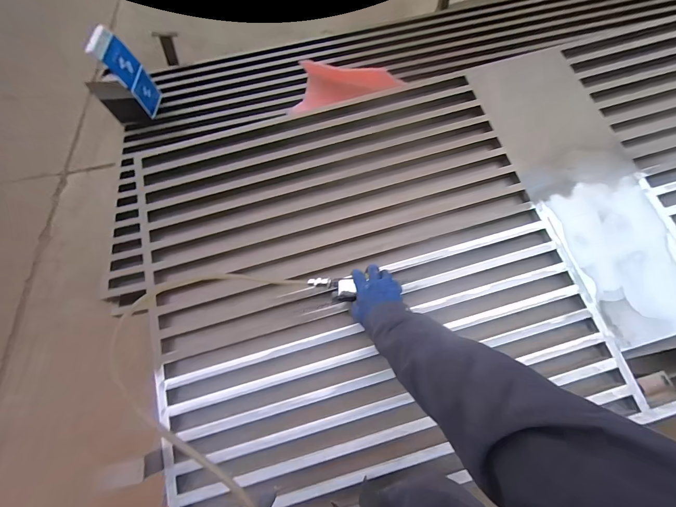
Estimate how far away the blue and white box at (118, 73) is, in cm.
90.9
